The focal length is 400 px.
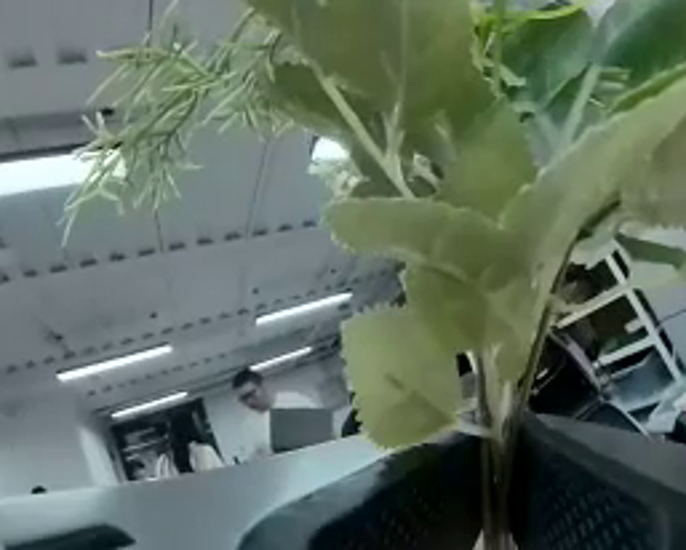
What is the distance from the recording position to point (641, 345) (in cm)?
231.1

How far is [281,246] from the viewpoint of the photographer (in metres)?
4.299

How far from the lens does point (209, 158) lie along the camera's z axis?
9.042 feet

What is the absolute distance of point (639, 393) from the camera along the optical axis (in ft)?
7.729

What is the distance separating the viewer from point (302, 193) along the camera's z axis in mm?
3520
